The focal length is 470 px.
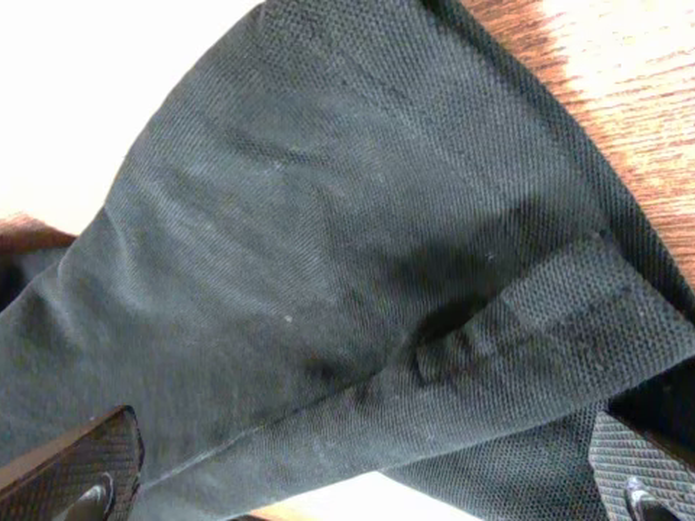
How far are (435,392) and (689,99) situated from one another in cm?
7.1

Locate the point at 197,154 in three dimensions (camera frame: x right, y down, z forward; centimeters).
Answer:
(-3.6, -2.5, 11.4)

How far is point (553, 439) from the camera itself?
0.10 metres

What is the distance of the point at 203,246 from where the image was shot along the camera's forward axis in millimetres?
134

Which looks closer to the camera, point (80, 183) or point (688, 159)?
point (688, 159)

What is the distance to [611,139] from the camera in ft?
0.28

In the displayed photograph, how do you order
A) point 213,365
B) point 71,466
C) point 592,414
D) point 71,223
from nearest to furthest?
point 71,466
point 592,414
point 213,365
point 71,223

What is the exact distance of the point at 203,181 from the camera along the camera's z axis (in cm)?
12.0

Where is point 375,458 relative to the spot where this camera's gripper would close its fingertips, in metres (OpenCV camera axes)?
(0.001, 0.012, 0.015)

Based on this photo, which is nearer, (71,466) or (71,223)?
(71,466)

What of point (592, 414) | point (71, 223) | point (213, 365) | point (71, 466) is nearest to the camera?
point (71, 466)

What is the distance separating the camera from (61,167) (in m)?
0.17

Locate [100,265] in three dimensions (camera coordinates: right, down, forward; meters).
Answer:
(-0.081, 0.002, 0.160)

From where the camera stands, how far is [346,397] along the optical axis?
115 mm

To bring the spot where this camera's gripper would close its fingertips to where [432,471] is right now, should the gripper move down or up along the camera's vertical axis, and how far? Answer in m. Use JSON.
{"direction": "down", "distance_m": 0.019}

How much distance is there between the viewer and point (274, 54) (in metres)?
0.09

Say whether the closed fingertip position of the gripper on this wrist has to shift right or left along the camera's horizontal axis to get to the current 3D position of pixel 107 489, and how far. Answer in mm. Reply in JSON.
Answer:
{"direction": "left", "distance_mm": 48}

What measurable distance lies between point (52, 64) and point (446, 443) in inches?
5.60

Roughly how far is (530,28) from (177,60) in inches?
3.18

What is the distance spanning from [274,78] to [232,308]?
0.238 ft

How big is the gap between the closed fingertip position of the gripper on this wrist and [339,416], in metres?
0.02

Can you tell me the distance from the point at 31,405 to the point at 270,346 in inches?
4.20

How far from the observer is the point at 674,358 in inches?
2.88

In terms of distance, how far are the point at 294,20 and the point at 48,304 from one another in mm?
146

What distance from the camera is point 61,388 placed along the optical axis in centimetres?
17.7

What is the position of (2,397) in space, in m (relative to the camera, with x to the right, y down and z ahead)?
(-0.127, 0.051, 0.180)

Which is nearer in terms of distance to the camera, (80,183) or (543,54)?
(543,54)
